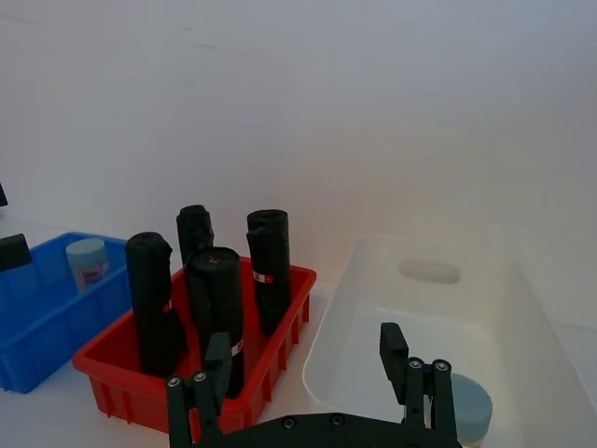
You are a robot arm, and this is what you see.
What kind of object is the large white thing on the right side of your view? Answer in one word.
Bin
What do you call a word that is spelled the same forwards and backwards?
It is called a palindrome.
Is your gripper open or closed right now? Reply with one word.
Open
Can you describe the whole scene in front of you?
I see a blue bin, a red bin and a larger white bin on a pale surface against a plain, light wall. The red one holds several upright black cylindrical items, while the blue and white ones each have a small container with a pale blue lid. My dark gripper fingers reach in from the bottom of the view.
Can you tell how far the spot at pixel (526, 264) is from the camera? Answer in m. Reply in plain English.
The distance from the camera to the spot at pixel (526, 264) is 0.495 meters.
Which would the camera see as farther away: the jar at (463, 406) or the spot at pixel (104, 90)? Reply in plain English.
From the camera's viewpoint, the farther of the jar at (463, 406) and the spot at pixel (104, 90) is the spot at pixel (104, 90).
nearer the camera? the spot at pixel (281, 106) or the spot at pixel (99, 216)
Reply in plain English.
Between the spot at pixel (281, 106) and the spot at pixel (99, 216), the one more in the foreground is the spot at pixel (281, 106).
